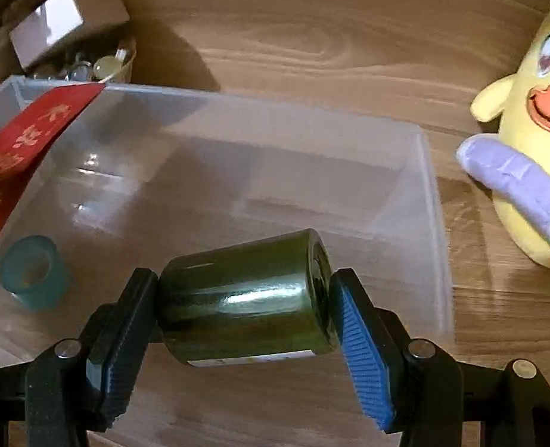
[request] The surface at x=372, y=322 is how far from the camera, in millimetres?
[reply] ~90 mm
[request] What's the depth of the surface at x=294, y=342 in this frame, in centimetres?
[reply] ~10.2 cm
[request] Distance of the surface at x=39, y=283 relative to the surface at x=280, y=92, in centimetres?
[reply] ~23.6 cm
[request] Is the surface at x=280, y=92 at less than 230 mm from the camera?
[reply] no
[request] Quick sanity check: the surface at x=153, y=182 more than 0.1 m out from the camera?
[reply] yes
